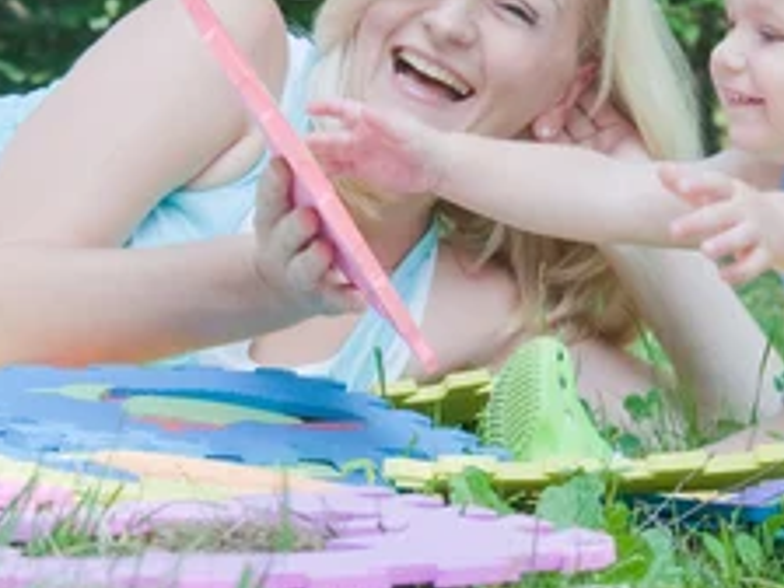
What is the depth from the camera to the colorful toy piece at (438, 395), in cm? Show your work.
Edges: (384, 387), (487, 403)
Physical size parallel to the image plane ≈ 12.4 cm
Size in pixels = √((487 - 384)² + (403 - 387)²) = 104 px
Focal length ≈ 2400 px
Distance = focal length × physical size / size in pixels = 2400 × 12.4 / 104 = 286.2 cm
